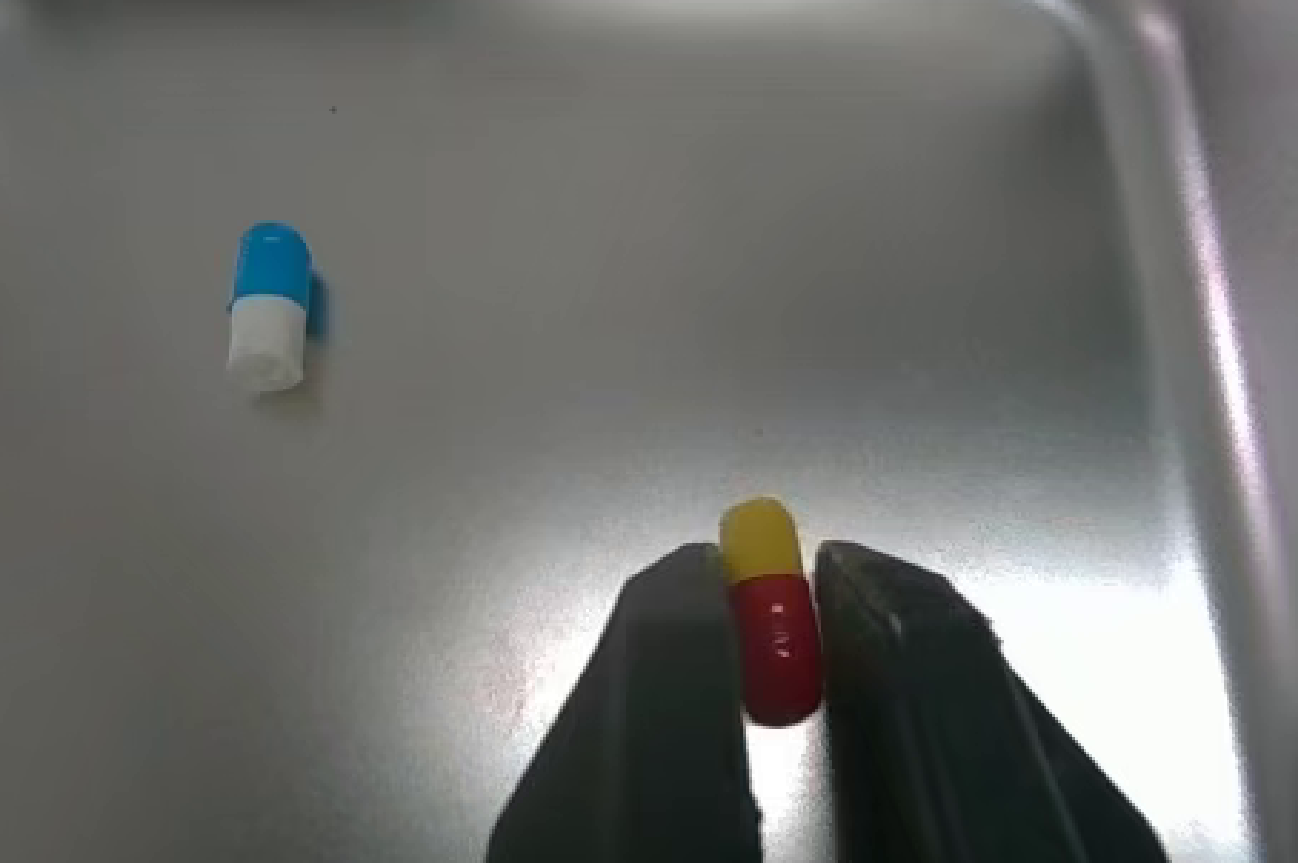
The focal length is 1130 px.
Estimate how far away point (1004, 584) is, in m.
0.105
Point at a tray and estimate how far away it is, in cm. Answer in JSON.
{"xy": [618, 101], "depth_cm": 13.6}
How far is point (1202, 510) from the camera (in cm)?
10.7
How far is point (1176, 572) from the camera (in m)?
0.105
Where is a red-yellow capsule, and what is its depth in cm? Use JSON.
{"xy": [773, 615], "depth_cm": 9.5}
